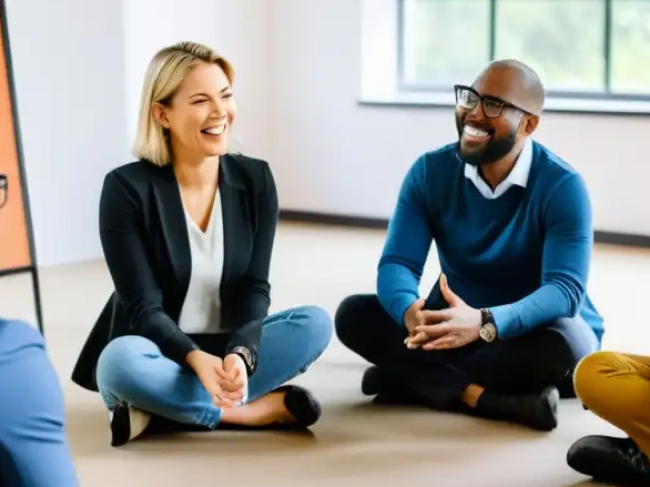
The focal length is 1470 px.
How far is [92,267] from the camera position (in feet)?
22.8

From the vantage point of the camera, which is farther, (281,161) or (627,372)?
(281,161)

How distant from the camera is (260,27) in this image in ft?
27.1

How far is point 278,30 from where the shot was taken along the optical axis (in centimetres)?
828

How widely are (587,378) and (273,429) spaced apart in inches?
38.1

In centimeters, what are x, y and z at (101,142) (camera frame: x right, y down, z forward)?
(-107, -49, 716)

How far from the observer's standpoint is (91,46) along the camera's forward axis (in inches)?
277

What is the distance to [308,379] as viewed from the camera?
15.3 feet

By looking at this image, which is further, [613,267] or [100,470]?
[613,267]

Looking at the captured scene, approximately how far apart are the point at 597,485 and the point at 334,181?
15.7ft

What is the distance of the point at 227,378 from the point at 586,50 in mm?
4415

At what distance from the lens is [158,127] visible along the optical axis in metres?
3.95

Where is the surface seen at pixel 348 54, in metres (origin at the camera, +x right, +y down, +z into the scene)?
(0.13, -1.03, 8.04)

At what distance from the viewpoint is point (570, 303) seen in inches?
158

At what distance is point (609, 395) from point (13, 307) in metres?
3.04

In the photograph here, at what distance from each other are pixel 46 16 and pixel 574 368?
11.8 feet

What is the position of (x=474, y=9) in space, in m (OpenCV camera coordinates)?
(0.81, -1.27, 7.96)

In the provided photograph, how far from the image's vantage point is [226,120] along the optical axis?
12.9 feet

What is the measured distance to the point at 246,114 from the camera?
8.22 meters

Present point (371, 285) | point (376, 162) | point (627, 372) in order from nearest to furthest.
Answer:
point (627, 372)
point (371, 285)
point (376, 162)

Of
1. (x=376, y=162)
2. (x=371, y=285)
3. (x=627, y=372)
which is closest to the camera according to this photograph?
(x=627, y=372)

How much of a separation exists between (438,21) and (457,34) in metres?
0.15

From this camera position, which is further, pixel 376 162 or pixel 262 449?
pixel 376 162
